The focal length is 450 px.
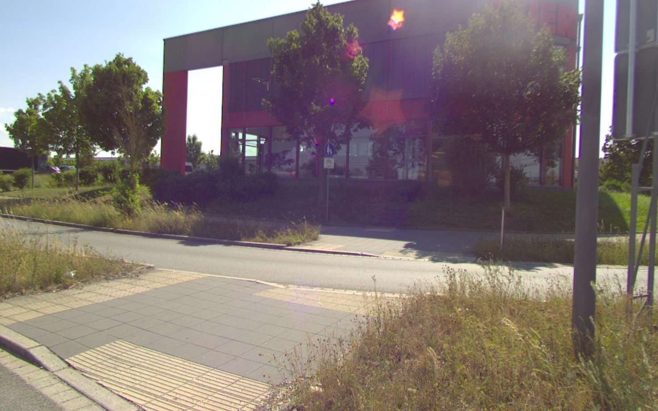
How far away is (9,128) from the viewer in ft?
95.1

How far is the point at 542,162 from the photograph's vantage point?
26.0 m

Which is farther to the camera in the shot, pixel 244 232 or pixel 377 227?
pixel 377 227

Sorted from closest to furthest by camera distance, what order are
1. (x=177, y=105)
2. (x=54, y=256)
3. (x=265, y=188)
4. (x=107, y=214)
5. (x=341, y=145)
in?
(x=54, y=256) → (x=107, y=214) → (x=341, y=145) → (x=265, y=188) → (x=177, y=105)

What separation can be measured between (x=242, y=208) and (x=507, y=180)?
11530mm

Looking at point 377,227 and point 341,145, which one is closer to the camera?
point 377,227

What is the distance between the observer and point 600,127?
3393mm

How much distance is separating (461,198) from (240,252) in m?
13.7

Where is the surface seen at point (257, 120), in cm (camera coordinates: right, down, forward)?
(-492, -564, 3002)

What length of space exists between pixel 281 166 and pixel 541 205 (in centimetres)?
1601

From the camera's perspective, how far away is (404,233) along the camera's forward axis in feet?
49.7

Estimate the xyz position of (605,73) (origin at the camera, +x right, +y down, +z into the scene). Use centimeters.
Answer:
(198, -93, 335)

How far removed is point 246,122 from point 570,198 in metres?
19.8

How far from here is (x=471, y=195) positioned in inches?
843

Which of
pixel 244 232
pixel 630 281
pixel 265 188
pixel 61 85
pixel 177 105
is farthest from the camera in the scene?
pixel 177 105

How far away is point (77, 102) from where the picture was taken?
24078 millimetres

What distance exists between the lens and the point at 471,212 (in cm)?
1841

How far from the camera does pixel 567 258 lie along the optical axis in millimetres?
10787

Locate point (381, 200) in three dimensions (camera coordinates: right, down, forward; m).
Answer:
(2.45, -0.24, 21.26)

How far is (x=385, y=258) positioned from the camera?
10.6 metres

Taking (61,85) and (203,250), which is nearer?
(203,250)

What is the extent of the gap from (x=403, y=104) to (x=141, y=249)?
1839 centimetres

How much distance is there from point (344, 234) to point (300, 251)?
11.9 ft
